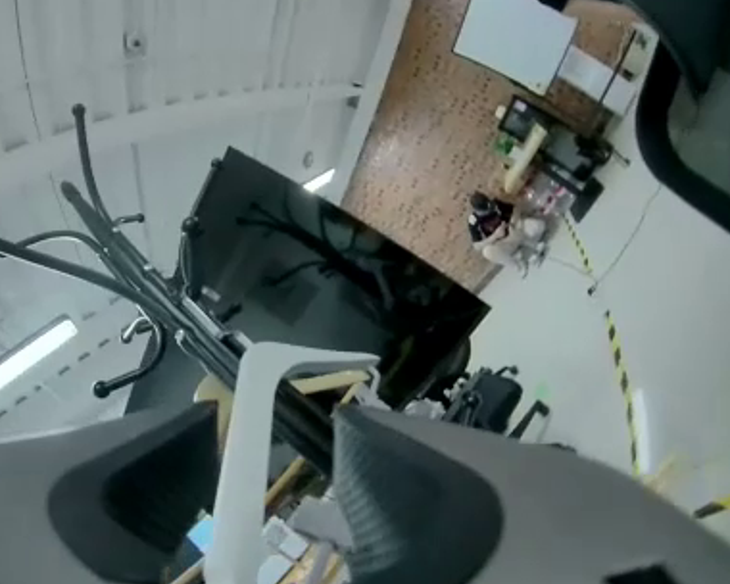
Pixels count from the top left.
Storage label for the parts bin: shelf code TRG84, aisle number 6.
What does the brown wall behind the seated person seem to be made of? Brick
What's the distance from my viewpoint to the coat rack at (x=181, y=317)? 277 mm
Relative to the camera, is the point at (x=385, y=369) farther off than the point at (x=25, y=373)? Nope
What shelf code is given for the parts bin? The shelf code for the parts bin is TRG84.
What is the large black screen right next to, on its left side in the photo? A dark coat rack with curved hooks
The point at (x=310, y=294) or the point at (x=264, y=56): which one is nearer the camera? The point at (x=310, y=294)
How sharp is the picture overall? The picture is somewhat soft and blurry, with little fine detail in the distance.
